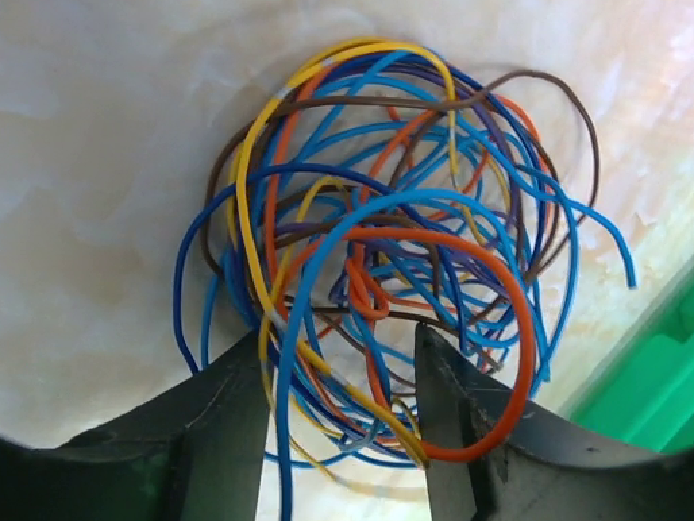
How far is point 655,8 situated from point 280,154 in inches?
5.82

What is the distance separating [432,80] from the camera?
0.138 meters

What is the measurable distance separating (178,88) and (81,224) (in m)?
0.034

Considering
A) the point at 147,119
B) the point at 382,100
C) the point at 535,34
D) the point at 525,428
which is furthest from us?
the point at 535,34

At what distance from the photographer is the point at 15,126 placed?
0.304 feet

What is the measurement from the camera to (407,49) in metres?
0.126

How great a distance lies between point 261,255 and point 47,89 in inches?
2.15

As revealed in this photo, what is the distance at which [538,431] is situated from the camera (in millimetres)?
76

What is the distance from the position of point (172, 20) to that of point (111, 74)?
0.050ft

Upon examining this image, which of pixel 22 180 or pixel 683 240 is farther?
pixel 683 240

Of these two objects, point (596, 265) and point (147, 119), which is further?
point (596, 265)

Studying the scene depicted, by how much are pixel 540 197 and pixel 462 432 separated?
103mm

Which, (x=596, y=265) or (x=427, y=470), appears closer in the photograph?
(x=427, y=470)

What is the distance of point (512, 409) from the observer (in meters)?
0.083

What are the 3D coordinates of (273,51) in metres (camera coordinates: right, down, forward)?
(-0.016, -0.045, 0.113)

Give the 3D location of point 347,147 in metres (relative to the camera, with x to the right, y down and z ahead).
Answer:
(0.000, -0.029, 0.135)

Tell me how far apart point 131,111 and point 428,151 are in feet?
0.262

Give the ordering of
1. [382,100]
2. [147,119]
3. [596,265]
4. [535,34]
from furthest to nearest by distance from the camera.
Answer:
[596,265] > [535,34] > [382,100] > [147,119]

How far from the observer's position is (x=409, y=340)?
19.1cm

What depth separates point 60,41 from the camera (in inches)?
3.57

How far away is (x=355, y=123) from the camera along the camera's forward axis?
13.4 cm

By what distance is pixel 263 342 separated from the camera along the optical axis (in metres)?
0.122

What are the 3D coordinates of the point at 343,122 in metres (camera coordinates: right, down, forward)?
(-0.001, -0.034, 0.131)
